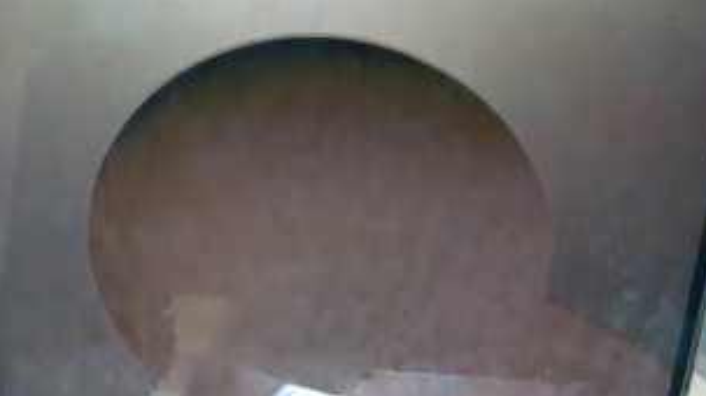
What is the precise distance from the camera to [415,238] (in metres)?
0.076

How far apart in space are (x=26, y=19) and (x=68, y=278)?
26 millimetres

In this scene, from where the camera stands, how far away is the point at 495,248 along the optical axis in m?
0.076

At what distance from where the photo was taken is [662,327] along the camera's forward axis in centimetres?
7.9

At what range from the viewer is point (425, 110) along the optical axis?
0.232 ft

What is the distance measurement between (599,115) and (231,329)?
1.67 inches

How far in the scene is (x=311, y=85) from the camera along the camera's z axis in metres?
0.070

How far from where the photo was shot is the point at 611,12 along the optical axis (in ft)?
0.220

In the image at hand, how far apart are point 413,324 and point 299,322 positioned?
12 millimetres

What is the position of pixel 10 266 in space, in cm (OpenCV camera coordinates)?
(-3.5, 0.7, 7.6)

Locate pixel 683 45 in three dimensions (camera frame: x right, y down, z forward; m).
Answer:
(0.030, -0.014, 0.068)

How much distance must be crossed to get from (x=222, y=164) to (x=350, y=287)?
0.060ft

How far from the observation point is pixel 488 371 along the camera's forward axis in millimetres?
81

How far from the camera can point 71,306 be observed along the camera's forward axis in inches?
3.08

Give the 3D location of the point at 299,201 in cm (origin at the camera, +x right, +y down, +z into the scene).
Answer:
(-0.5, 0.0, 7.4)

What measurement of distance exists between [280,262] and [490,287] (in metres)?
0.021

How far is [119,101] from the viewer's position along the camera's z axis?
0.070m
